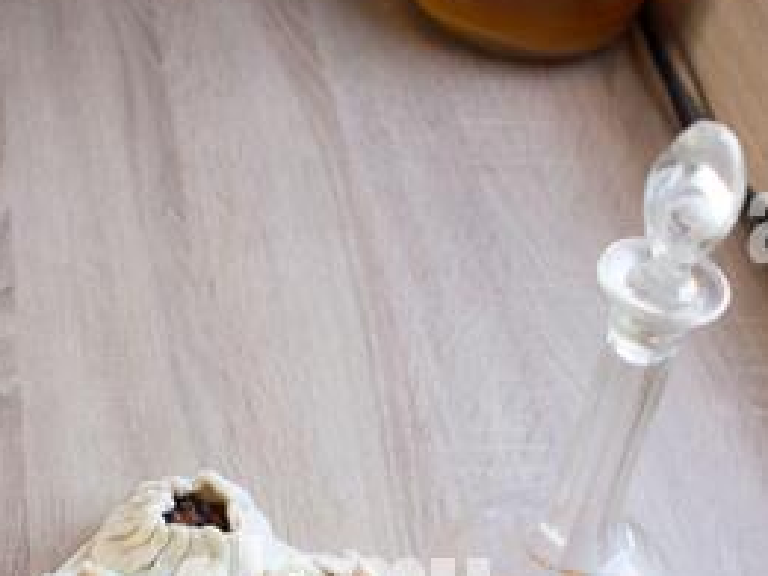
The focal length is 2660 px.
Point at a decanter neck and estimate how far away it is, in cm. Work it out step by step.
Location: (642, 335)
Edge pixels: (565, 571), (719, 128)
Apparent size = √((719 − 565)² + (571 − 128)²) = 469 px
True size ≈ 13.6 cm
Depth = focal length × true size / apparent size = 2660 × 13.6 / 469 = 77.1 cm
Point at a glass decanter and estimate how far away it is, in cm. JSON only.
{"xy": [583, 553], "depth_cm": 84.6}
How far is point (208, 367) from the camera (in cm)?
100.3
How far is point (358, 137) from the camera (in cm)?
112.5
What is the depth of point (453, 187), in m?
1.11
